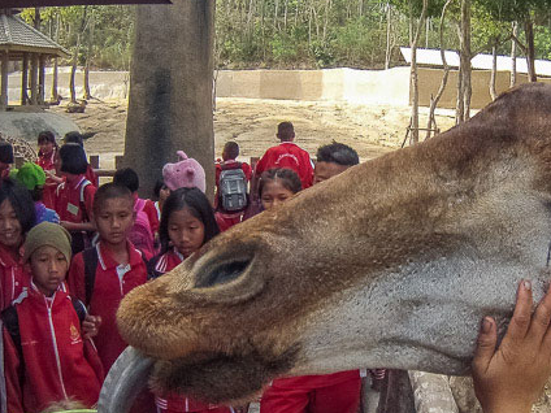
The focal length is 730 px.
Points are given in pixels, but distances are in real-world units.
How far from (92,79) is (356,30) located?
1484cm

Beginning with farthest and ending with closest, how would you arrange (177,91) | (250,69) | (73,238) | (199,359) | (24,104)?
(250,69)
(24,104)
(177,91)
(73,238)
(199,359)

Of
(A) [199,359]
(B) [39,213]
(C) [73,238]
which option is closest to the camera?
(A) [199,359]

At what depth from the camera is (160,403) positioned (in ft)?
12.6

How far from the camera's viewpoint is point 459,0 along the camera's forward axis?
63.1ft

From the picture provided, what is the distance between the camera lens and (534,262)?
5.48ft

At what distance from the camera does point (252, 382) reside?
1.59 metres

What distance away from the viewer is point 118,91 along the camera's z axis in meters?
40.3

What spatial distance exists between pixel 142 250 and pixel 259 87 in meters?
34.1

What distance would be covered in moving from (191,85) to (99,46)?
1620 inches

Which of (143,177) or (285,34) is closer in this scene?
(143,177)

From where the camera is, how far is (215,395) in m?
1.58

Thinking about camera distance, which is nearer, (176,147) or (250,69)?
(176,147)

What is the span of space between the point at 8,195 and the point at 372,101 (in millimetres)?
28040

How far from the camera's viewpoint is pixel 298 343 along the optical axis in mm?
1620

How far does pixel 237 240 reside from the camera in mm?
1595

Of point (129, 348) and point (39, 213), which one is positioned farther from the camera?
point (39, 213)

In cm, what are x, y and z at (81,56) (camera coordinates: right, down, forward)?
(-1165, -906, 4754)

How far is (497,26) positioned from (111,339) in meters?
17.8

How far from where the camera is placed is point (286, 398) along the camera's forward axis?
12.2 ft

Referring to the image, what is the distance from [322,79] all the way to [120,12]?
17252 millimetres

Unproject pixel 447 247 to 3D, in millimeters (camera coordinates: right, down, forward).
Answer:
(407, 96, 1689)

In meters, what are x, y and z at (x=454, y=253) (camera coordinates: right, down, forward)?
(0.42, 0.11, 1.69)
